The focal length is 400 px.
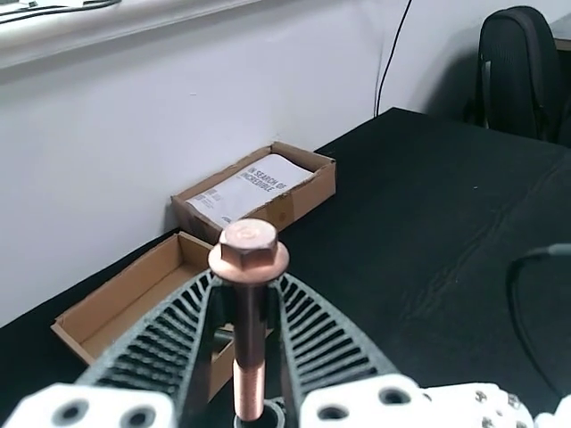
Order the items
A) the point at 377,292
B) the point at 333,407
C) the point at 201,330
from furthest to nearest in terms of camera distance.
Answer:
the point at 377,292 → the point at 201,330 → the point at 333,407

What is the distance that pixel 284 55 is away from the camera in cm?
57.0

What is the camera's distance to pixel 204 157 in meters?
0.54

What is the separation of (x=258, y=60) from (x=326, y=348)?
1.666ft

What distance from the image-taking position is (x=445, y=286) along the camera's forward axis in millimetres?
394

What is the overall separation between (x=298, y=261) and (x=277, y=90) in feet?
0.91

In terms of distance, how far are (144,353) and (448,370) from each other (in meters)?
0.30

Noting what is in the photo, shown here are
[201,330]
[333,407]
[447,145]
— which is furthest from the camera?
[447,145]

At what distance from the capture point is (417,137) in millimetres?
628

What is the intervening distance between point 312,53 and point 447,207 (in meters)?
0.30

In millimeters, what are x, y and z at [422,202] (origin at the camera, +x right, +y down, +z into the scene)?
(178, -7, 498)

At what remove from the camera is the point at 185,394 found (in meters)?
0.08

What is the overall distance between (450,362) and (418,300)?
63 millimetres

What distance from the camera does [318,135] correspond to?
2.284ft

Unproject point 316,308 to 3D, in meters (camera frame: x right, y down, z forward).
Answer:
(0.010, 0.025, 0.101)

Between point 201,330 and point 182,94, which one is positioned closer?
point 201,330

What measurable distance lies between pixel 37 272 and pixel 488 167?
0.57 m

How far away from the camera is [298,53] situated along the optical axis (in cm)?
58.9

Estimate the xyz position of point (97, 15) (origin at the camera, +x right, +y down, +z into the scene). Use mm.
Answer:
(-166, -179, 377)

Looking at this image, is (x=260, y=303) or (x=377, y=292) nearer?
(x=260, y=303)

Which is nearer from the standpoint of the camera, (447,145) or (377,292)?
(377,292)

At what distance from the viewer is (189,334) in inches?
3.78

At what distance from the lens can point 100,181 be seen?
0.45 m
